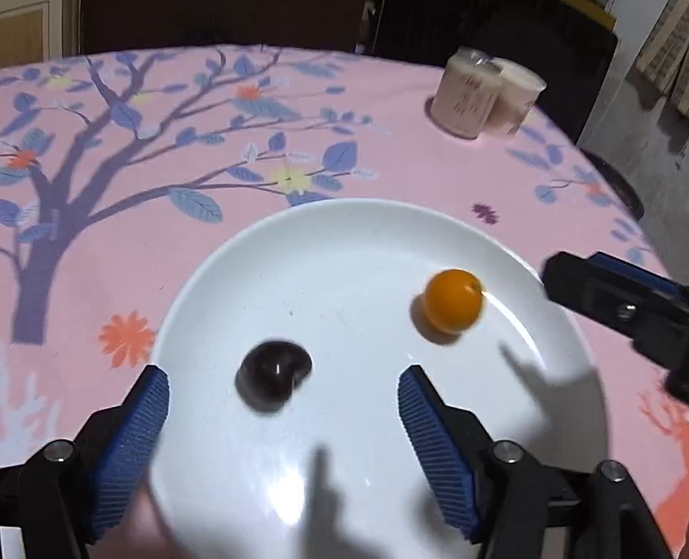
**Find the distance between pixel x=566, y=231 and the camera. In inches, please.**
14.3in.

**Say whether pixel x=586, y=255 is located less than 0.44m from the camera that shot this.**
Yes.

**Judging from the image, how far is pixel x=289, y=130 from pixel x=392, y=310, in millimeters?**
199mm.

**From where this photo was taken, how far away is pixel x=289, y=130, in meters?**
0.340m.

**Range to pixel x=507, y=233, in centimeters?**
33.3cm.

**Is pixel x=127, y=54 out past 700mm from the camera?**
No.

